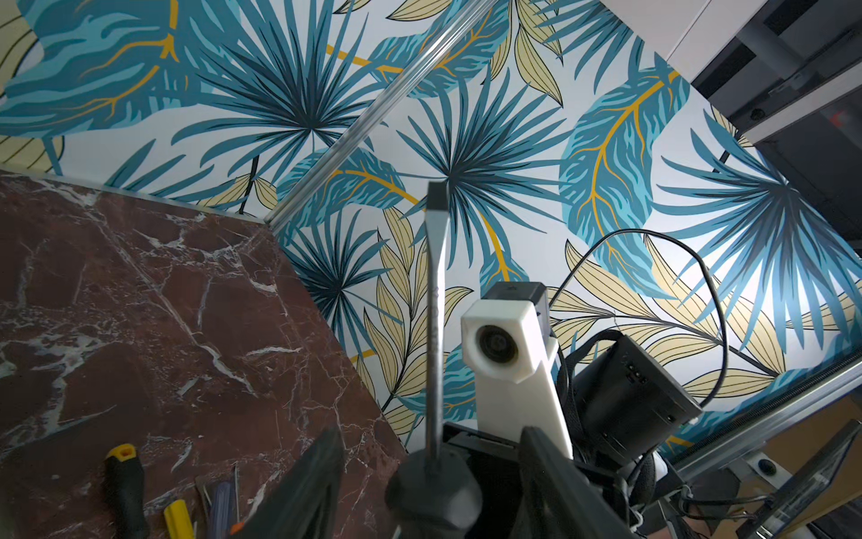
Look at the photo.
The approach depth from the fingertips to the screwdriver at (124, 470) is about 11.9 cm.
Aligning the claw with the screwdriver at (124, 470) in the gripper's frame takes 30.3 cm to the left and 21.3 cm down.
